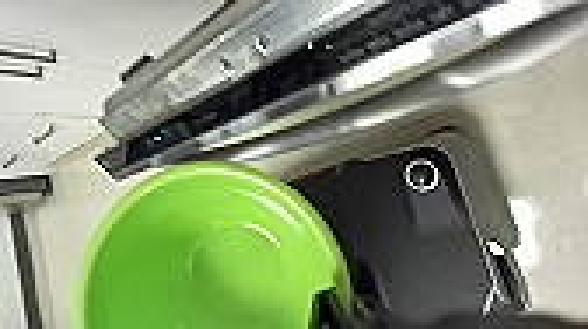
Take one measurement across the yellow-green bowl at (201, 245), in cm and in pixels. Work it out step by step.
Physical size: about 15.6 cm
Edge pixels: (89, 245), (337, 245)
Apparent size = 337 - 89 = 248 px
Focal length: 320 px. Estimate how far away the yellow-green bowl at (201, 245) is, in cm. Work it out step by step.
Depth = focal length * physical size / apparent size = 320 * 15.6 / 248 = 20.1 cm
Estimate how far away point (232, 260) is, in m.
0.210
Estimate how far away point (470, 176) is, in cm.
54.8
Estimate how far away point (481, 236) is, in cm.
49.8
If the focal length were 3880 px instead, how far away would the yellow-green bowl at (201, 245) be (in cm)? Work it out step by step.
Depth = focal length * physical size / apparent size = 3880 * 15.6 / 248 = 244.1 cm
